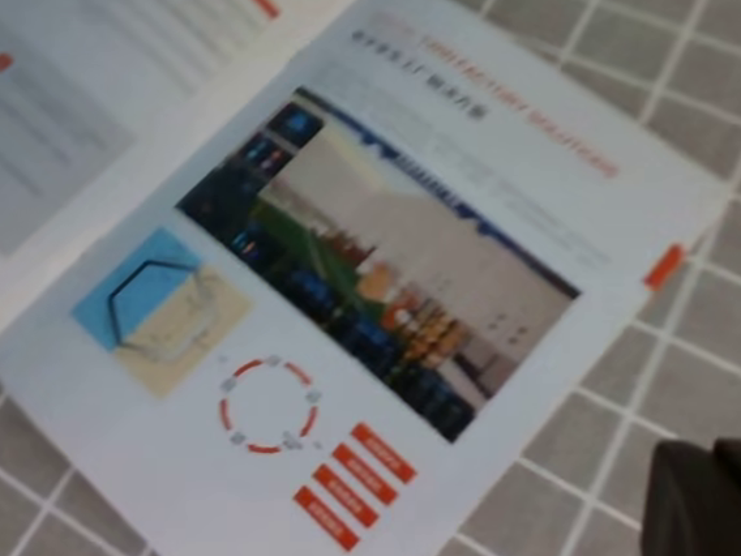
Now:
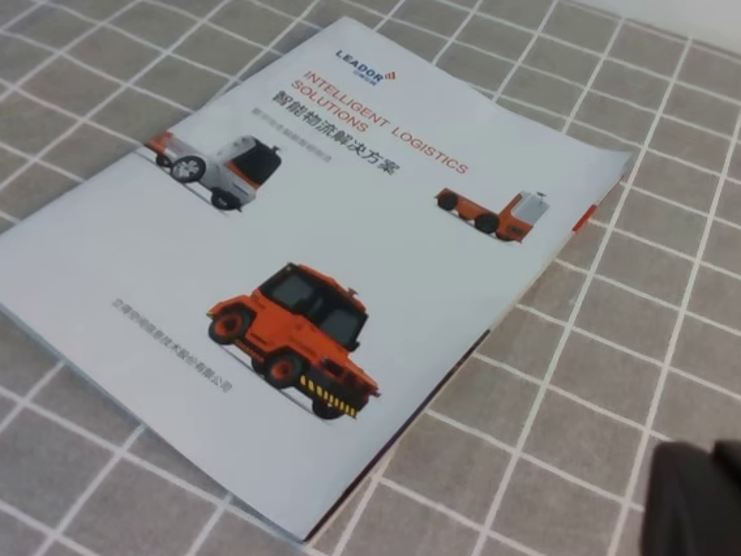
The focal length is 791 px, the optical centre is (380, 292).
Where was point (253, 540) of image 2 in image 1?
out of view
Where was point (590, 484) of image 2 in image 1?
out of view
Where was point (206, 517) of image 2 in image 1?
out of view
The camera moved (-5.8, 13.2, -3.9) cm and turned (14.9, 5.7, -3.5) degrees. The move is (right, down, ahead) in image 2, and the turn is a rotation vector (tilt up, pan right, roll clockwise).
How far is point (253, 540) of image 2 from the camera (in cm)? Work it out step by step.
Same point in image 1: out of view, so can't triangulate
Depth by eye ≈ 28.3 cm
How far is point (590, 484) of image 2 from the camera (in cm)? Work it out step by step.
Same point in image 1: out of view, so can't triangulate
Depth by eye ≈ 31.2 cm
